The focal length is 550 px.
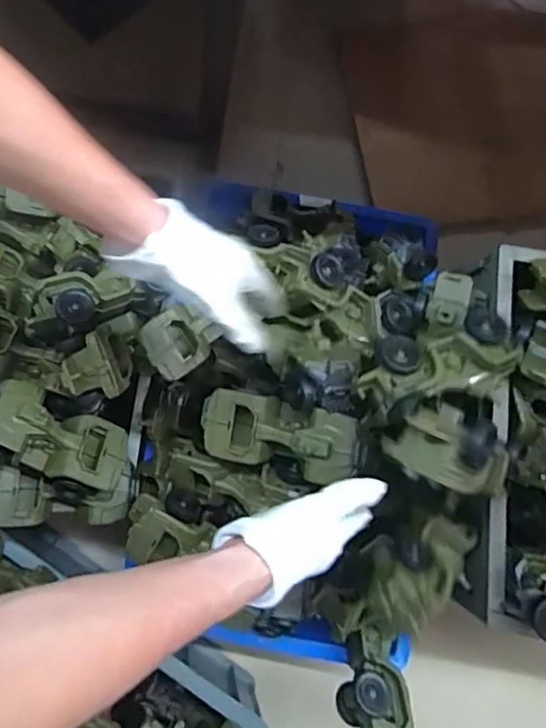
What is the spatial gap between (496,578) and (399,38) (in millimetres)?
946

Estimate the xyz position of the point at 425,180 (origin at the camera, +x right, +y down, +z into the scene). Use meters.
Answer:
(0.290, -0.363, 1.049)

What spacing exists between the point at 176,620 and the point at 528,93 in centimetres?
114.9

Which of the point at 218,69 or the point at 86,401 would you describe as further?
the point at 218,69

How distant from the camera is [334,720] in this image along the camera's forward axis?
97.9cm

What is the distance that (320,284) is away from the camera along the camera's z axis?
66.2cm

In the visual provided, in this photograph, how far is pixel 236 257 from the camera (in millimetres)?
423

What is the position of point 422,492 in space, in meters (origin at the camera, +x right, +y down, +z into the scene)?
(0.183, 0.147, 0.788)

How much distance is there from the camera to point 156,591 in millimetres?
373

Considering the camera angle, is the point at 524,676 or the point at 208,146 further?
the point at 524,676

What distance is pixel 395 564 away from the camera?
633 mm

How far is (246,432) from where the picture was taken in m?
0.690

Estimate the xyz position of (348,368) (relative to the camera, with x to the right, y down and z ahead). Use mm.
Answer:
(79, -5, 642)

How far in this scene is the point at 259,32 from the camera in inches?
39.41

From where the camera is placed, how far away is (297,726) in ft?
3.191

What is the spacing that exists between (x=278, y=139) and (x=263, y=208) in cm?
30.1

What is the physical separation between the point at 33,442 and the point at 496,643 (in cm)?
84.4

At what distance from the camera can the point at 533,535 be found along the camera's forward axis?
0.733 m

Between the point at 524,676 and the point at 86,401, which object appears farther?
the point at 524,676

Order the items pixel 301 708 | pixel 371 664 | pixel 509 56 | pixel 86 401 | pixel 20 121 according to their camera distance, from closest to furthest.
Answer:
1. pixel 20 121
2. pixel 86 401
3. pixel 371 664
4. pixel 301 708
5. pixel 509 56

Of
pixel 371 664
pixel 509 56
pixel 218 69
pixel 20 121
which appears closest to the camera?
pixel 20 121

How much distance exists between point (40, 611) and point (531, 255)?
2.183ft

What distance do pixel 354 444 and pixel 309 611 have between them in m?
0.227
